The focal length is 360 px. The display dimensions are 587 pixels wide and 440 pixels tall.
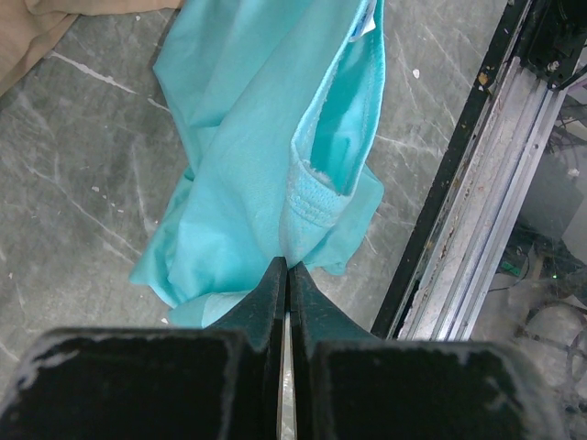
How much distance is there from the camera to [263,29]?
29.1 cm

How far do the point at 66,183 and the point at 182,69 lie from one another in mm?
154

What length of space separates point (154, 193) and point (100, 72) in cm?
12.7

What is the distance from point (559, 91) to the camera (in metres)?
0.460

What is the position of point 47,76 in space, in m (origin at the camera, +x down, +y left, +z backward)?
(-0.137, 0.230, -0.333)

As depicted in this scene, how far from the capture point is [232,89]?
0.966 ft

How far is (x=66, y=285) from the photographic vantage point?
1.107 ft

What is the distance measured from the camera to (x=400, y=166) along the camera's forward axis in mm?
412

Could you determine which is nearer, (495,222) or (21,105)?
(21,105)

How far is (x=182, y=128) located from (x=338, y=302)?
24.2 centimetres

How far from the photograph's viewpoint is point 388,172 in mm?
409

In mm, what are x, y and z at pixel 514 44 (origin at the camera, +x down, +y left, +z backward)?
(-229, -285, -456)

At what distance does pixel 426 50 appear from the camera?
419mm

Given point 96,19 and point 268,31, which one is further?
point 96,19

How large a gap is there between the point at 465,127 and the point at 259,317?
440 mm

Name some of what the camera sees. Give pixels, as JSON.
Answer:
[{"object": "t-shirt", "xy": [267, 138]}]

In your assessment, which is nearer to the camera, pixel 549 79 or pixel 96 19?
pixel 96 19

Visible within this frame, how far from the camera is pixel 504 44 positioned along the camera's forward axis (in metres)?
0.454
